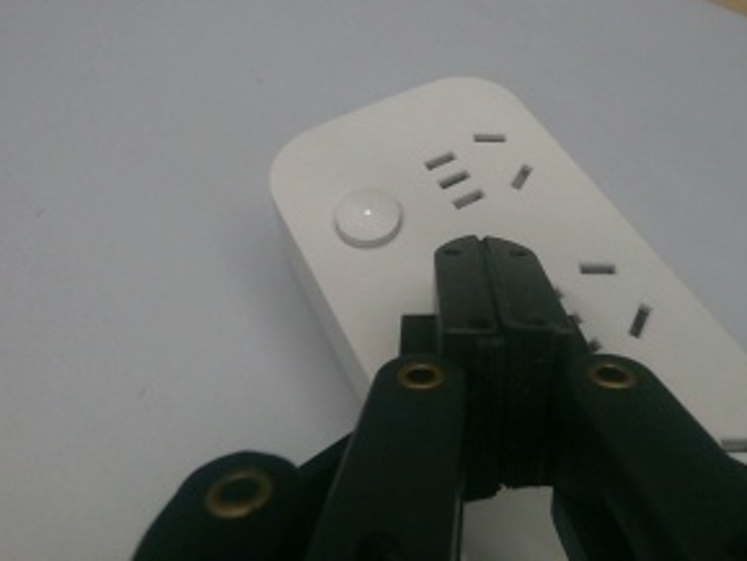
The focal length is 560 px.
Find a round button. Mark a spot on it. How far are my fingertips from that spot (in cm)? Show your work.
Where the fingertips would meet: at (462, 283), depth ≈ 11.2 cm
Round button: at (368, 213), depth ≈ 12.5 cm
Ahead = object depth - fingertip depth = 12.5 - 11.2 = 1.3 cm
Right of the fingertips ≈ -2.0 cm
Down from the fingertips ≈ -1.5 cm
Distance = √(ahead² + right² + down²) = √(1.3² + (-2.0)² + (-1.5)²) = 2.8 cm
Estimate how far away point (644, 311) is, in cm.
11.8
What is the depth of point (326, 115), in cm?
18.8
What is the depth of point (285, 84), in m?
0.20
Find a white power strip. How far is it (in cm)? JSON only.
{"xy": [435, 166], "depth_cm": 13.6}
